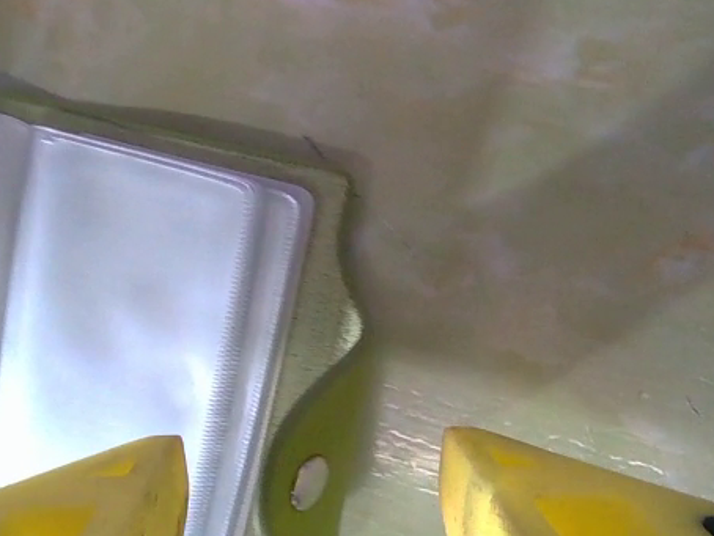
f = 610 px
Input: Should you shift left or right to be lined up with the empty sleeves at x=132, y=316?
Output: left
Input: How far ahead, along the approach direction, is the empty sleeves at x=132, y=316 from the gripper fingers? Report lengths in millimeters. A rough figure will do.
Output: 52
